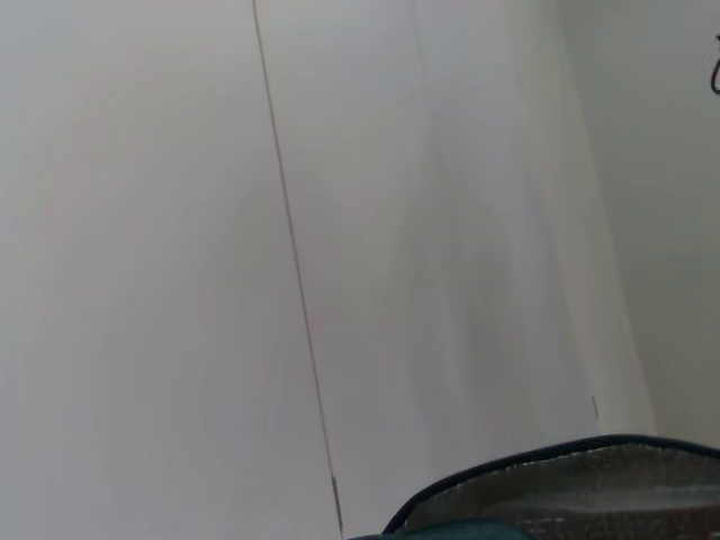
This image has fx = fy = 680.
| estimated 3D distance, the spot at [299, 162] to the spot at [477, 331] | 14.0 inches |
| closer to viewer the spot at [541, 203] vs the spot at [494, 403] | the spot at [494, 403] |
| sensor-to-spot at [232, 439] distance | 21.7 inches |
| the spot at [299, 162] z distance from camera | 27.8 inches |
| the spot at [367, 116] depth estimate | 32.6 inches |
